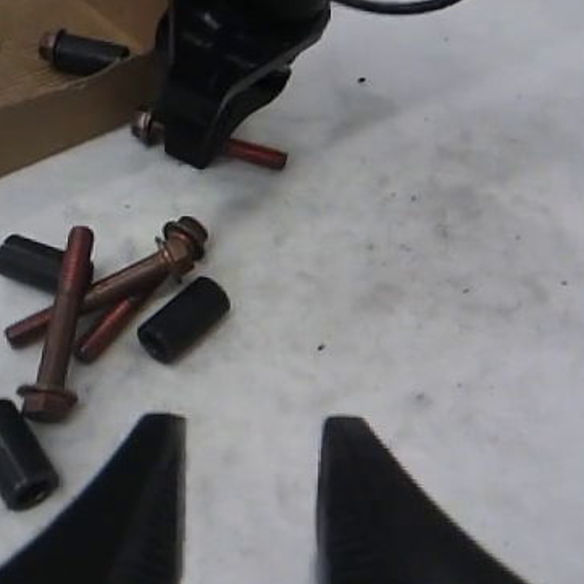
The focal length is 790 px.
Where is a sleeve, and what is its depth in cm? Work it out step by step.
Position in the image: (183, 320)
Opposite edges: (147, 353), (222, 289)
Span in pixels = √((222 − 147)² + (353 − 289)²) = 99 px
True span ≈ 3.6 cm
Distance = focal length × true span ÷ span in pixels = 790 × 3.6 ÷ 99 = 28.7 cm
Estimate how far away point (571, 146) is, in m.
0.393
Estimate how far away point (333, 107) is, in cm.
40.4
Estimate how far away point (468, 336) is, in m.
0.307
